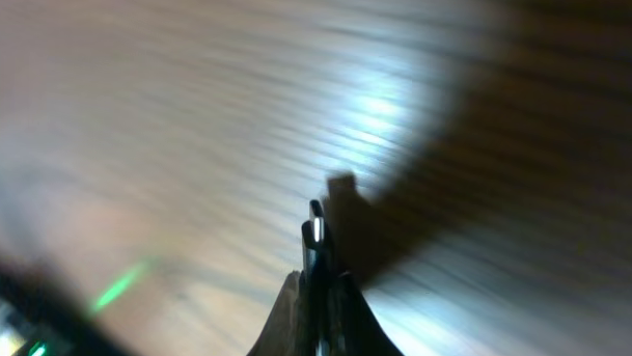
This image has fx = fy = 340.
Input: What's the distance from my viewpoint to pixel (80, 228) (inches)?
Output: 7.3
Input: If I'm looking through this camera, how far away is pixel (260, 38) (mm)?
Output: 68
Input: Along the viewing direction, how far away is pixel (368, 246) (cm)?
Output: 8.3
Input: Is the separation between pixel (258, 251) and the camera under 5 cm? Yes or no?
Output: no
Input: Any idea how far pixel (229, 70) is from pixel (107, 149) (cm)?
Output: 7.6
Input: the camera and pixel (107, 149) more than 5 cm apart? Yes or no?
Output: yes
